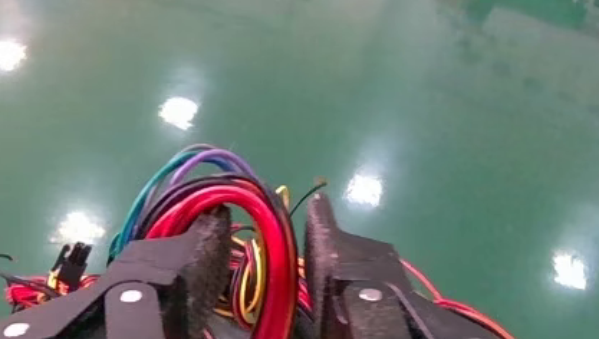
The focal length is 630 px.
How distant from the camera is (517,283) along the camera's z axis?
6.550 feet

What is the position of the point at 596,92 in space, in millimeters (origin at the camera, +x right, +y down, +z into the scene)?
(1448, -373, 3314)

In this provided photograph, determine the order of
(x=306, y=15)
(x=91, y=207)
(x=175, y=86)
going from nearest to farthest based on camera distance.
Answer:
(x=91, y=207), (x=175, y=86), (x=306, y=15)

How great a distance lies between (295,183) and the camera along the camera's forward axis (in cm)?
209.2

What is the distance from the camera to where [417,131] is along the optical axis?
258.0 cm

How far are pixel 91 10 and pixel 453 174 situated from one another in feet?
5.367

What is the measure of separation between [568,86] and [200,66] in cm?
187.7

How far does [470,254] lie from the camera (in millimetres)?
2050

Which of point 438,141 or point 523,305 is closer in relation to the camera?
point 523,305

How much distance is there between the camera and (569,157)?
8.891 feet

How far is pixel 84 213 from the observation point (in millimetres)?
1684

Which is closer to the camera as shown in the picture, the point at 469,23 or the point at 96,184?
the point at 96,184

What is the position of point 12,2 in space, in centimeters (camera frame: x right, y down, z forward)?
(-119.5, -69.9, 251.5)

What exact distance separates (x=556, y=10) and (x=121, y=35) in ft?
9.308

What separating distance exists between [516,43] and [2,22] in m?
2.610

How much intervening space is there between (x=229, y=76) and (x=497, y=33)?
179.0 cm

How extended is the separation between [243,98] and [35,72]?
774 millimetres

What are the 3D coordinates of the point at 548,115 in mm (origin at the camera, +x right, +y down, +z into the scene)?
(1093, -235, 2971)

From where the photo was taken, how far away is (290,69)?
8.911 feet

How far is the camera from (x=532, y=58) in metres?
3.482

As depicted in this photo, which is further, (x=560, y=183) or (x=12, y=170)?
(x=560, y=183)

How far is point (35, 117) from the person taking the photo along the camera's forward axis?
1.957 m

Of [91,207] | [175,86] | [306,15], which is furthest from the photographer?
[306,15]
